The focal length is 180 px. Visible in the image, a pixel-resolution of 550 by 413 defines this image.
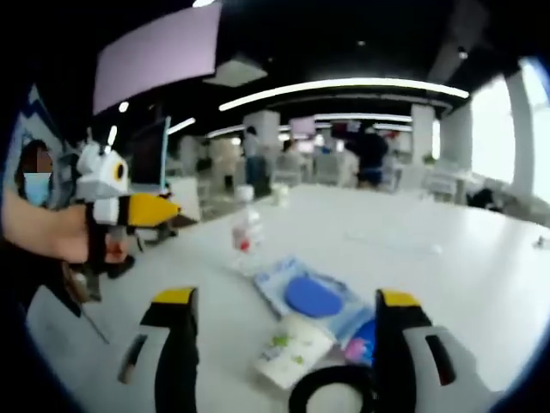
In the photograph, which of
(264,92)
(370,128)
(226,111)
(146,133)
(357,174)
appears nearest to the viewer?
(146,133)

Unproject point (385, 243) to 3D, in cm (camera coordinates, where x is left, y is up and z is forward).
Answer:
(-27.5, -9.0, 42.9)

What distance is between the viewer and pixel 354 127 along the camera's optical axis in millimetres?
2914

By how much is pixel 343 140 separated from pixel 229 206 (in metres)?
2.370

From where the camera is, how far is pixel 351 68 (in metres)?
2.691

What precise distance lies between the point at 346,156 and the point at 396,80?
2567mm

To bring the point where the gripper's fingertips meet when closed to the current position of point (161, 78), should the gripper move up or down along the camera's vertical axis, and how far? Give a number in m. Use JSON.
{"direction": "up", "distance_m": 0.475}

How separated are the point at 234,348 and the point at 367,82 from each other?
4.559 metres

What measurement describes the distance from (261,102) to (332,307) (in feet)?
18.225

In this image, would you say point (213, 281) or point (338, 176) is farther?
point (338, 176)

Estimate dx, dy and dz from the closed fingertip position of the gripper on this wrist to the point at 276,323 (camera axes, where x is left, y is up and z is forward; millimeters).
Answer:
(21, -116, 109)

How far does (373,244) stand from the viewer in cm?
43.2

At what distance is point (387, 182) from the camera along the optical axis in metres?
2.378

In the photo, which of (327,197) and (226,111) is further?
(226,111)

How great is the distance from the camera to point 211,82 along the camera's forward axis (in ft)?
9.179

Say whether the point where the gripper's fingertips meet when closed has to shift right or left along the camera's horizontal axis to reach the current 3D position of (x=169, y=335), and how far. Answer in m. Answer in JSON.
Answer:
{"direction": "left", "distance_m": 0.060}

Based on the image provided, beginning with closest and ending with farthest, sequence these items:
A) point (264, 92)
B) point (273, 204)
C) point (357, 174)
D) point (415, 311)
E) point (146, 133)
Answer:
1. point (415, 311)
2. point (146, 133)
3. point (273, 204)
4. point (357, 174)
5. point (264, 92)

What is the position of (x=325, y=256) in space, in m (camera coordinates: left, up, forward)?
(-0.098, -0.107, 0.405)

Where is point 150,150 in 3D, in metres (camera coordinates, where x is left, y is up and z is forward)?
(0.468, 0.213, 0.496)

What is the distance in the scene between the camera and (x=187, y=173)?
4.349m

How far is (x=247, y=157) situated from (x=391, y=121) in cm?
442.6

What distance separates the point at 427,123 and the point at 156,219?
5.793 m

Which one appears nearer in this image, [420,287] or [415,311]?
[415,311]

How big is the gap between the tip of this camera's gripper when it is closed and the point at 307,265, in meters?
0.248

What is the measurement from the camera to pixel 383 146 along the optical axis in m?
2.120

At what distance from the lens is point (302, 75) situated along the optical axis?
317.7 cm

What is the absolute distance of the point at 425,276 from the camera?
0.916 feet
